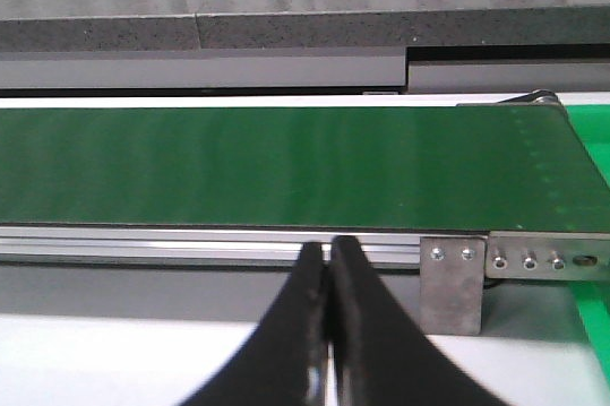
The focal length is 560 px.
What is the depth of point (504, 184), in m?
0.327
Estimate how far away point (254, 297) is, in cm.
35.4
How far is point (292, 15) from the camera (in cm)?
57.3
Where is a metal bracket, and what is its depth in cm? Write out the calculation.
Location: (453, 260)
Edge pixels: (421, 285), (482, 285)
Size in pixels = 482 - 421 = 61 px
Physical size ≈ 3.2 cm
Depth = focal length × physical size / size in pixels = 560 × 3.2 / 61 = 29.4 cm
